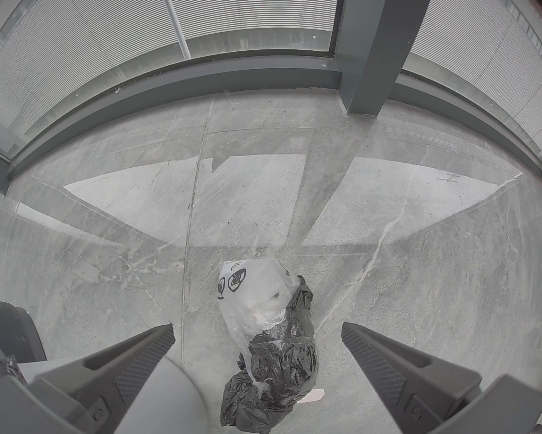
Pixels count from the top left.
Q1. How far back from the lens is the surface at (384, 95)?
A1. ~40.8 centimetres

Q2. How much is the distance from the surface at (334, 286) to the surface at (136, 271)?
A2. ~43.9 centimetres

Q3. How far would I have to move to get from the surface at (270, 359) to the surface at (384, 95) in a straight line?
A3. ~64.4 centimetres

